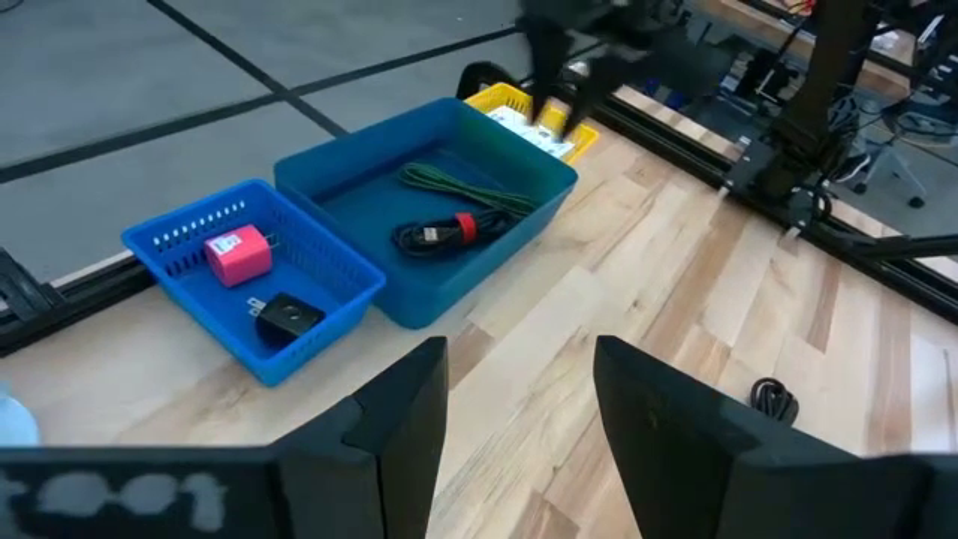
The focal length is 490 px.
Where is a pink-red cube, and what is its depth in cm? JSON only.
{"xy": [237, 256], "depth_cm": 37.0}
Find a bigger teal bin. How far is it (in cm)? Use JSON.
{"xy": [526, 171], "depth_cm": 54.7}
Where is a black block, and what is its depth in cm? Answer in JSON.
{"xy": [286, 313], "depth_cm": 34.7}
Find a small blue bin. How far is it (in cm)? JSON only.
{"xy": [181, 246], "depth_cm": 36.9}
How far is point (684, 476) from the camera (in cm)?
7.0
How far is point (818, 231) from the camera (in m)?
0.667
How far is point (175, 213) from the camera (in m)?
0.357
